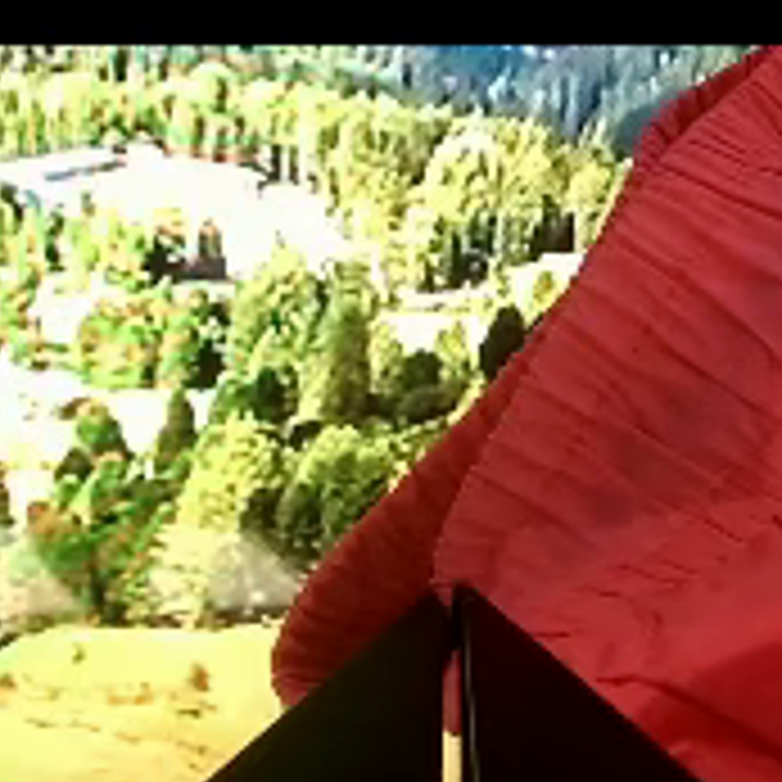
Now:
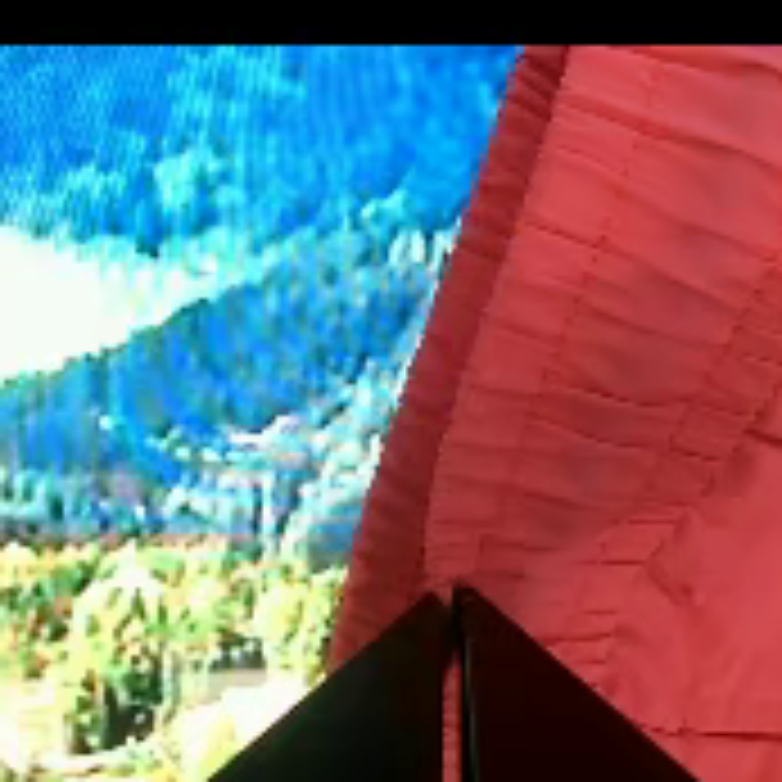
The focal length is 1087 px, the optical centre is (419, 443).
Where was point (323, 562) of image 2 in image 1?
[623, 155]
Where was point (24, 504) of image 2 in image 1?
[383, 68]
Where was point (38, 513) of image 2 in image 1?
[393, 78]
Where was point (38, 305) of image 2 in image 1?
out of view
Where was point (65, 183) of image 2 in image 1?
out of view
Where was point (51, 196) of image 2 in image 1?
out of view
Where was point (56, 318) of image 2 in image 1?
out of view
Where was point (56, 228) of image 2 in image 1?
out of view
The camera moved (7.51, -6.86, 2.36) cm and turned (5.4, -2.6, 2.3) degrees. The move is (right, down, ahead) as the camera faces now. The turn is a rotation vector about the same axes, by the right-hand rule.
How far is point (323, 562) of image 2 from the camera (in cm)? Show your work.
Same point in image 1: (623, 155)
Lens distortion: small
Without the rotation = (623, 155) rotated by (-5.4, 2.6, -2.3) degrees = (660, 251)
Shift in x = 660 − 323 = 337 px
Pixels from centre = 660 − 419 = 241 px
Depth = (focal length × move right − pixels from centre × move ahead) ÷ shift = (1087 × 7.51 − 241 × 2.36) ÷ 337 = (8163.37 − 568.76) ÷ 337 = 7594.61 ÷ 337 = 22.5 cm
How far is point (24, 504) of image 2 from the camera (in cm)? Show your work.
Same point in image 1: (383, 68)
Lens distortion: small
Without the rotation = (383, 68) rotated by (-5.4, 2.6, -2.3) degrees = (420, 180)
Shift in x = 420 − 24 = 396 px
Pixels from centre = 420 − 419 = 1 px
Depth = (focal length × move right − pixels from centre × move ahead) ÷ shift = (1087 × 7.51 − 1 × 2.36) ÷ 396 = (8163.37 − 2.36) ÷ 396 = 8161.01 ÷ 396 = 20.6 cm
